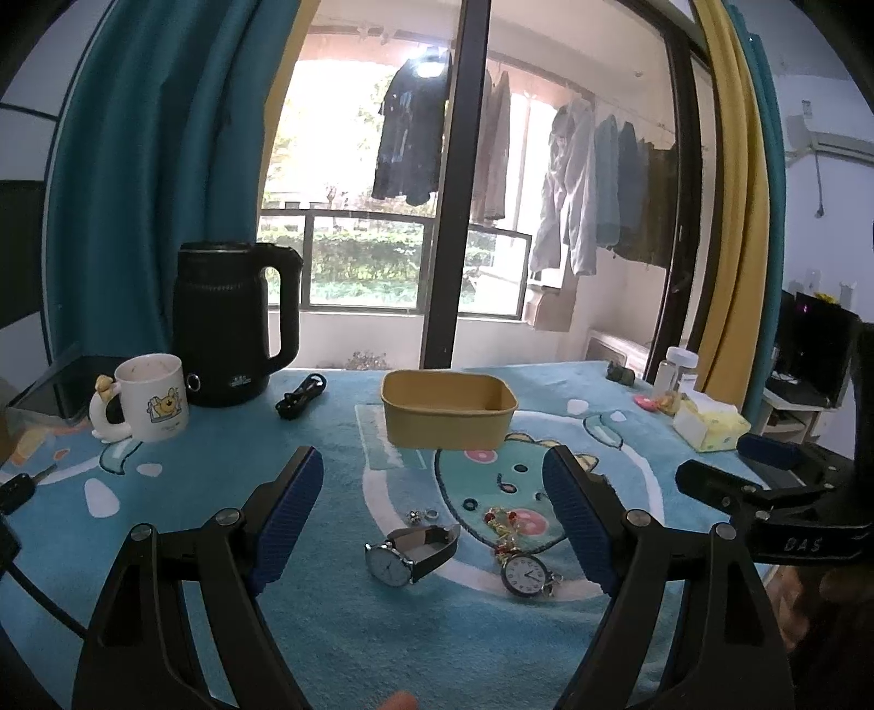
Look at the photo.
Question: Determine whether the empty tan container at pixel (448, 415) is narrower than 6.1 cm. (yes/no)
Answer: no

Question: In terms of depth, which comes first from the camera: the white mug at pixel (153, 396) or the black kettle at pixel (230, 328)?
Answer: Of the white mug at pixel (153, 396) and the black kettle at pixel (230, 328), the camera is closer to the white mug.

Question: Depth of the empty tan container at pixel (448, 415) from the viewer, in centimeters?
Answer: The depth of the empty tan container at pixel (448, 415) is 36.0 cm.

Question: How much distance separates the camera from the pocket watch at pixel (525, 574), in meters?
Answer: Looking through the camera, the pocket watch at pixel (525, 574) is about 0.211 m away.

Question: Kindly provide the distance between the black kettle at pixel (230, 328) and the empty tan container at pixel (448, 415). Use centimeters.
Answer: The real-world distance between the black kettle at pixel (230, 328) and the empty tan container at pixel (448, 415) is approximately 29.5 cm.

